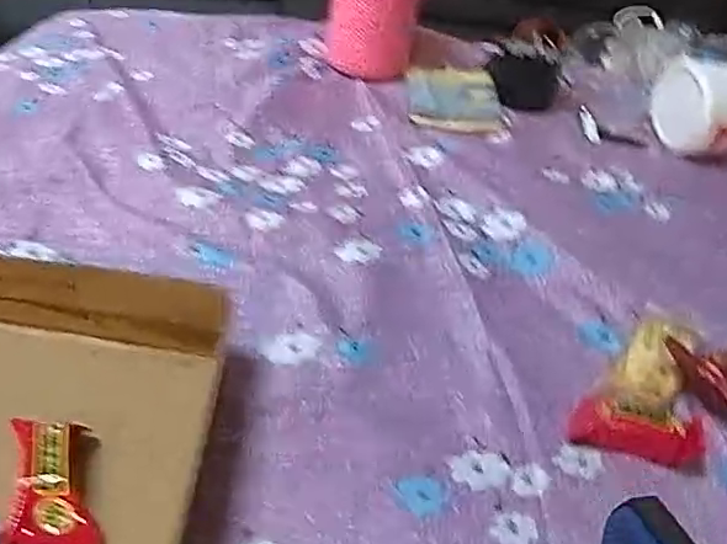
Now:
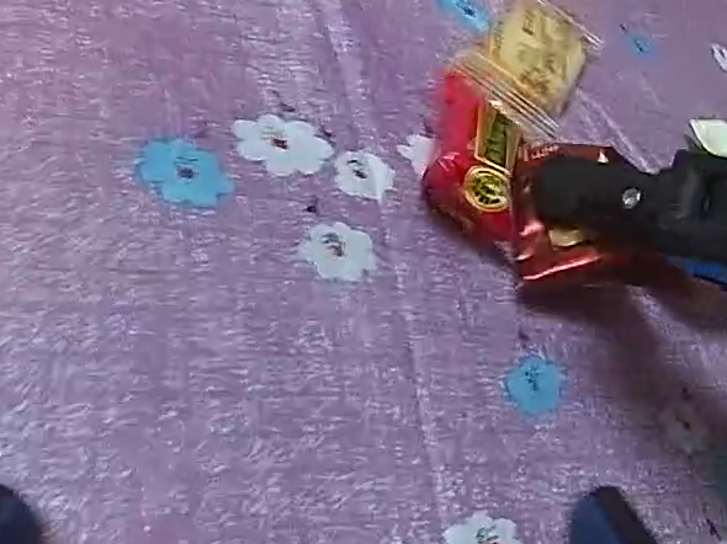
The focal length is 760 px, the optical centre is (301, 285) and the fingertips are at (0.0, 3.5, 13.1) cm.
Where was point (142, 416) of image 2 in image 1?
out of view
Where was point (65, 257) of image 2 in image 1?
out of view
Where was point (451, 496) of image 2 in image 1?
out of view
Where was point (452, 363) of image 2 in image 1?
out of view
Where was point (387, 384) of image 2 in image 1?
out of view
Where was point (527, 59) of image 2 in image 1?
[646, 371]
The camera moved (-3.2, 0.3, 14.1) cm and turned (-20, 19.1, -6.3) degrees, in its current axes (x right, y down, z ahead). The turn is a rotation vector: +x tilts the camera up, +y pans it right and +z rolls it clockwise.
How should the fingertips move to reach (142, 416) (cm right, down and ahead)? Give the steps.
Match in image 1: out of view, so can't triangulate
Depth by eye ≈ 14.1 cm
Right of the camera = (x - centre x) × depth / focal length = (142 - 301) × 14.1 / 760 = -2.9 cm
Down from the camera = (y - centre y) × depth / focal length = (416 - 285) × 14.1 / 760 = 2.4 cm
Offset = (right, down, depth) - fingertips = (-2.9, 2.4, 14.1) - (0.0, 3.5, 13.1) = (-2.9, -1.1, 1.0) cm
Would the fingertips close on that exact spot? maybe
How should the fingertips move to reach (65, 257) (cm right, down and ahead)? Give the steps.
Match in image 1: out of view, so can't triangulate
Depth by eye ≈ 15.3 cm
Right of the camera ≈ -4.9 cm
Down from the camera ≈ -0.6 cm
Offset = (right, down, depth) - fingertips = (-4.9, -0.6, 15.3) - (0.0, 3.5, 13.1) = (-4.9, -4.1, 2.2) cm
Would the fingertips close on that exact spot? no
